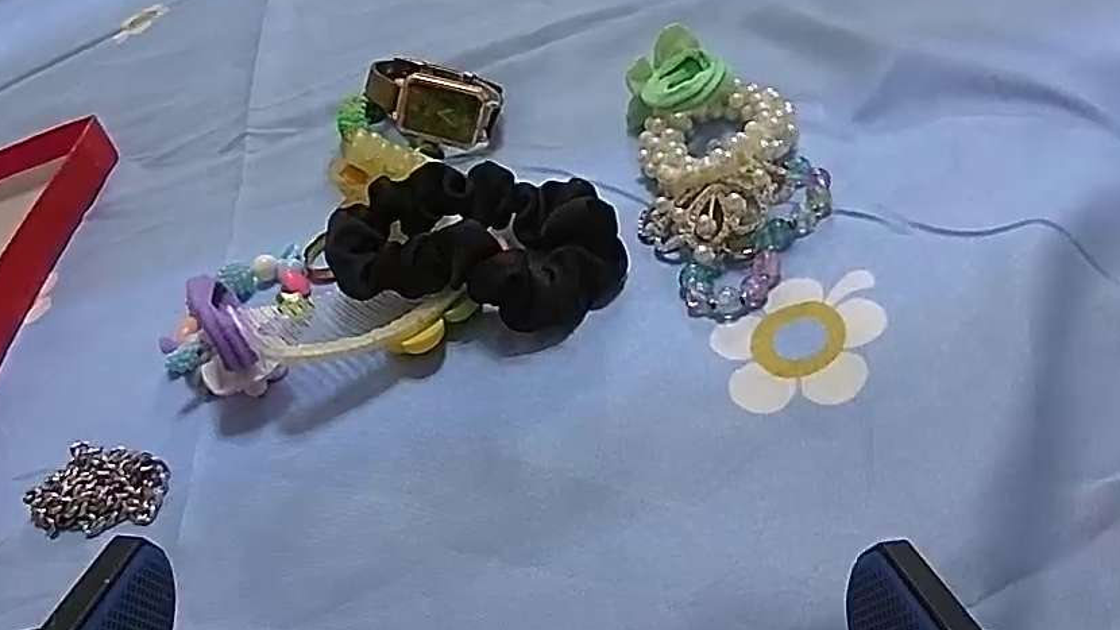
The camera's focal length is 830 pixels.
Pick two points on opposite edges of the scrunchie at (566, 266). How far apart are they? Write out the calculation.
Real size ~ 9.3 cm
Opposite edges: (335, 213), (627, 270)
Size in the image = sqrt((627 - 335)**2 + (270 - 213)**2) = 298 px
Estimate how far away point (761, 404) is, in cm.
19.6
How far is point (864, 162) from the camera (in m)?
0.249
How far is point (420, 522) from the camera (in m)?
0.201
